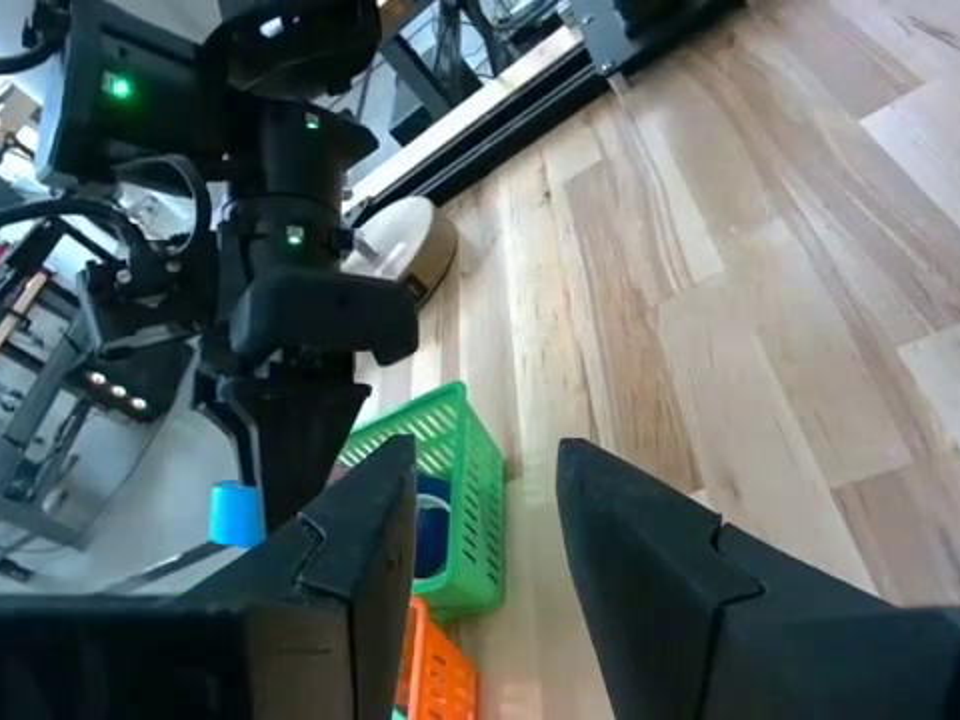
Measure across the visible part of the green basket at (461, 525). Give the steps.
Real span ≈ 11.9 cm
Edges: (393, 408), (499, 602)
Span in the image = √((499 − 393)² + (602 − 408)²) = 221 px
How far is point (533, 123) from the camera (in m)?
0.57
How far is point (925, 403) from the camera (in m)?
0.24
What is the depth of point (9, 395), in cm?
318.6
